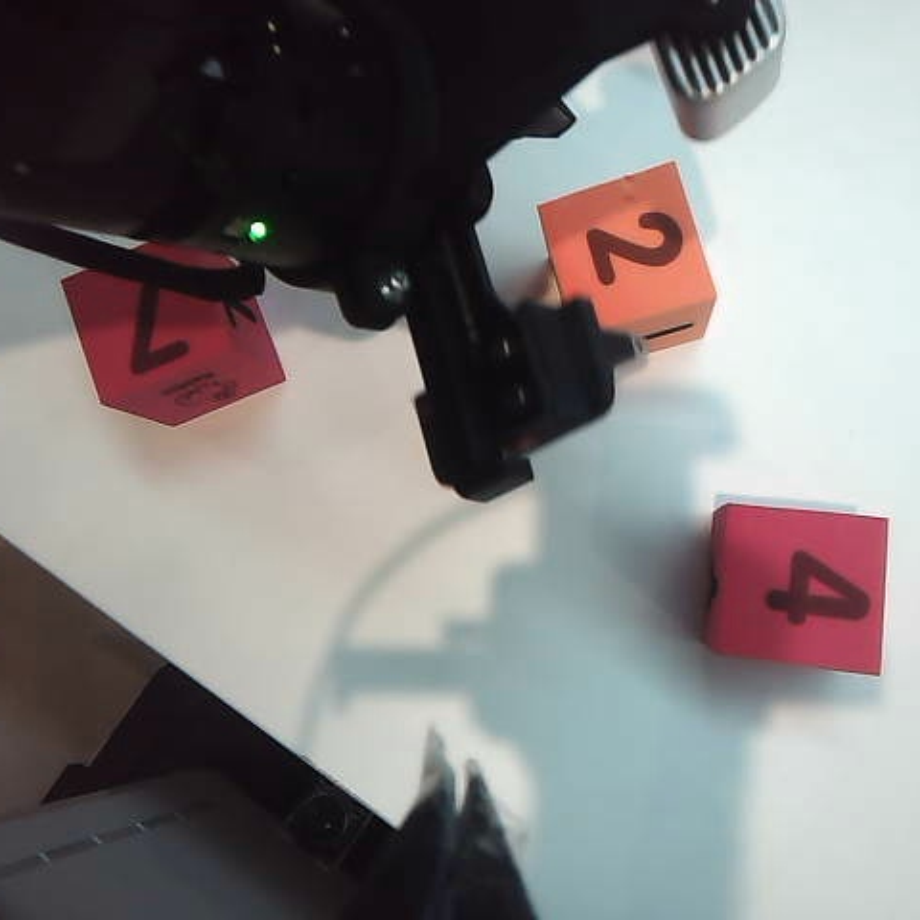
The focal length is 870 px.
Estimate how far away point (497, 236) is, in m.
0.356
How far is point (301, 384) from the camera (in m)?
0.356
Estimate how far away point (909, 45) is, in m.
0.351
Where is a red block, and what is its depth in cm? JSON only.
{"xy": [171, 355], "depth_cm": 30.9}
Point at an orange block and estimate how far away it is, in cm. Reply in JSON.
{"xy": [623, 240], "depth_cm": 29.9}
